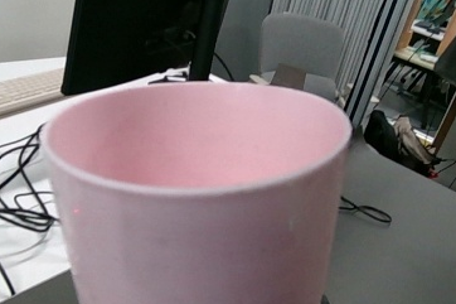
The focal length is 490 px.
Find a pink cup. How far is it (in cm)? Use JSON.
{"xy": [197, 189], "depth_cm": 7.8}
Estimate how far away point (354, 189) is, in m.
1.032
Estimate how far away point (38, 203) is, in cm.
74.3
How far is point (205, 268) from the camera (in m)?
0.084
